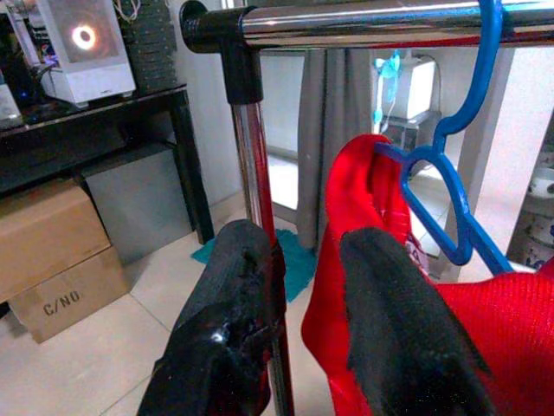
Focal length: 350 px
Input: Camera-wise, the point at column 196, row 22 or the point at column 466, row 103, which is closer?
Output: point at column 466, row 103
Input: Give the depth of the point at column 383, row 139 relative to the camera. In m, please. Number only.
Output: 0.257
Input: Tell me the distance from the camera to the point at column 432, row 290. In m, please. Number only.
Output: 0.069
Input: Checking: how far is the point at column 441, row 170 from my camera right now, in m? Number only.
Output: 0.186
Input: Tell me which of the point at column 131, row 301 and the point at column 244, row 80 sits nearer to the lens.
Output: point at column 244, row 80
